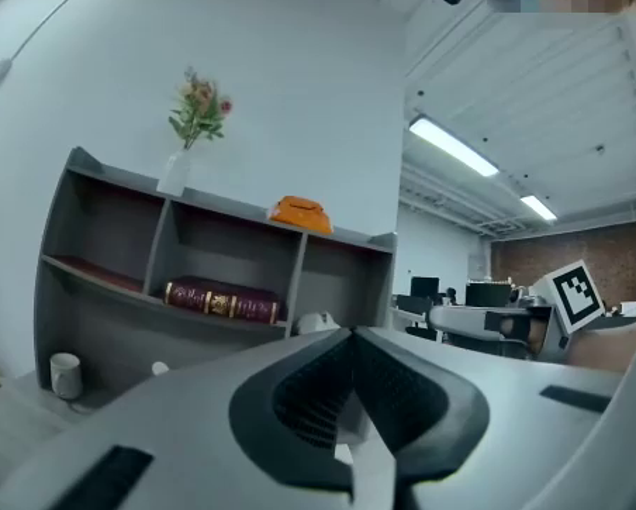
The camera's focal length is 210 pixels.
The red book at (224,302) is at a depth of 16.6 in.
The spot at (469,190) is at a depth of 114.1 in.
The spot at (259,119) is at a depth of 24.4 in.
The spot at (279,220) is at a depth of 20.0 in.
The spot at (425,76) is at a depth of 53.2 in.
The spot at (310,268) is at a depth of 25.3 in.
